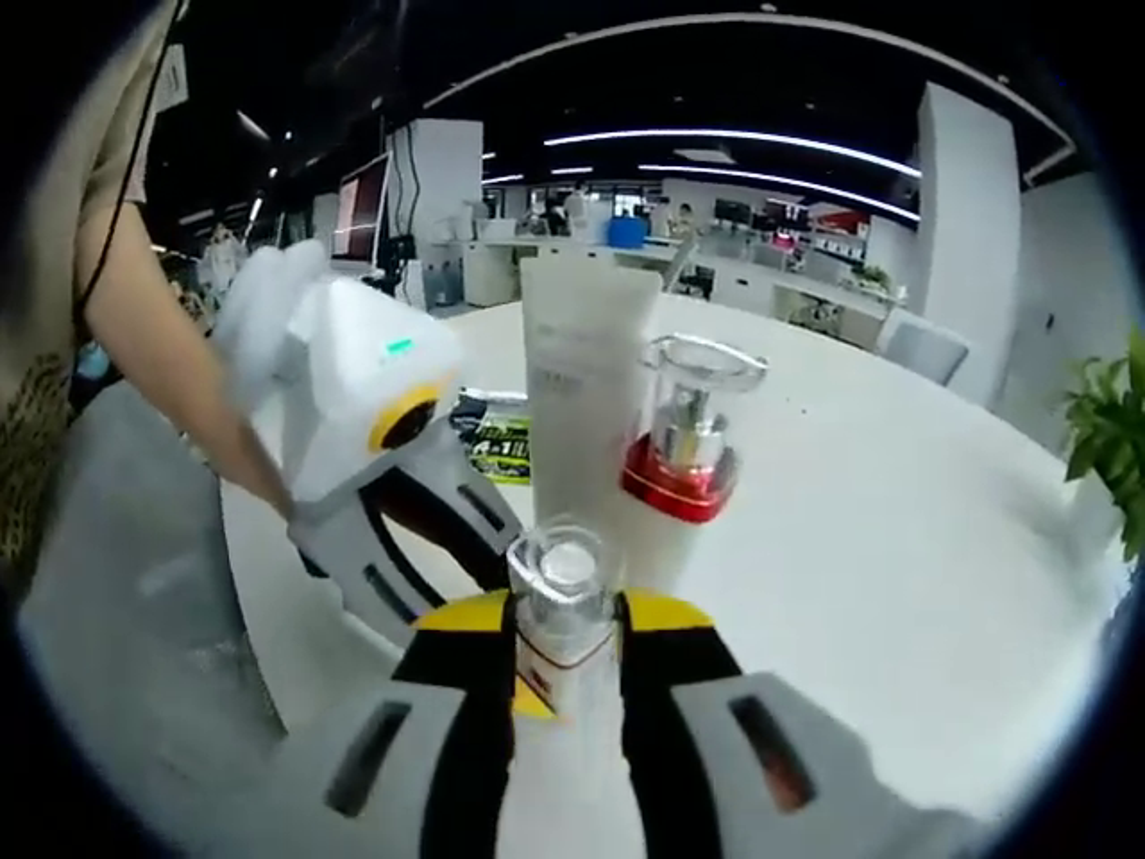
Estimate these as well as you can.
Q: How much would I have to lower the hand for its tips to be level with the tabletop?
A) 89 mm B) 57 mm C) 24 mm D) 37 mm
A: A) 89 mm
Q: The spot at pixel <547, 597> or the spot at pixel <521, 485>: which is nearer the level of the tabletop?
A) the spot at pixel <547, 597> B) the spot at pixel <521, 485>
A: B) the spot at pixel <521, 485>
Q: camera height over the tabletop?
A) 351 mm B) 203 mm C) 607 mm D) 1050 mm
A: B) 203 mm
